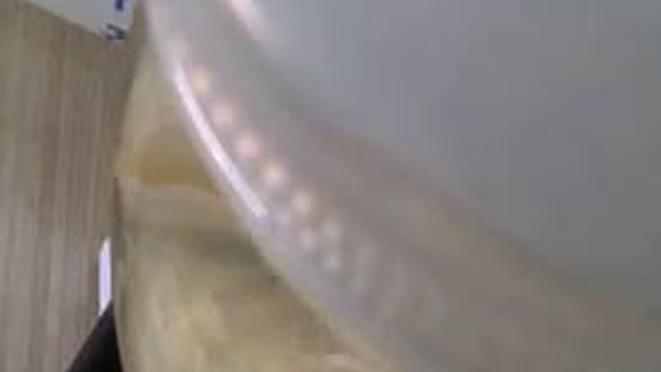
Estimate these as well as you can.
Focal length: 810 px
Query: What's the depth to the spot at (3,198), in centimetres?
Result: around 25.5 cm
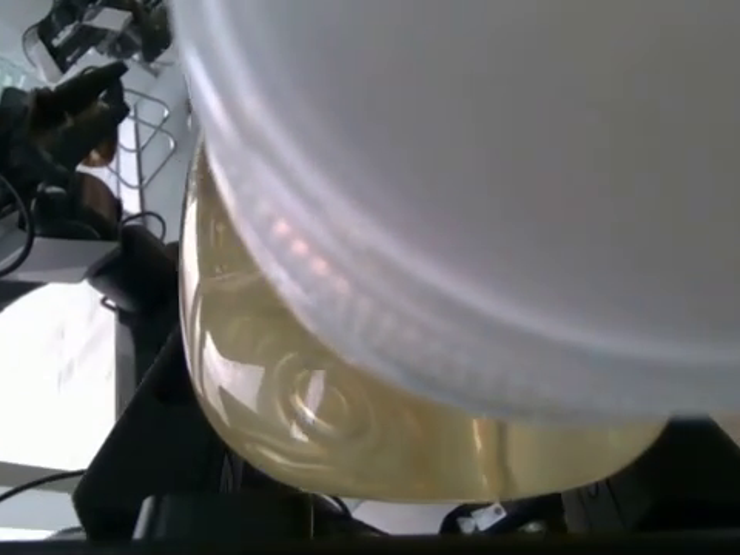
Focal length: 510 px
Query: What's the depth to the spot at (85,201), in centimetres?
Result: around 42.5 cm
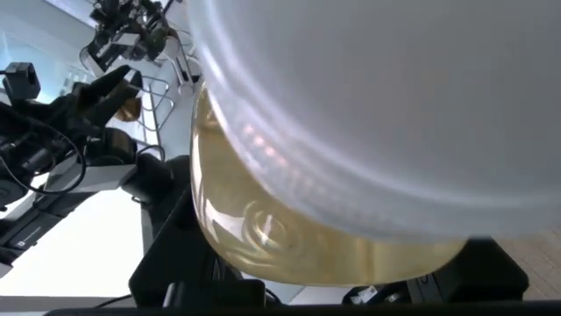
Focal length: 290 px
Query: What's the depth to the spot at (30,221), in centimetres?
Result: around 42.4 cm
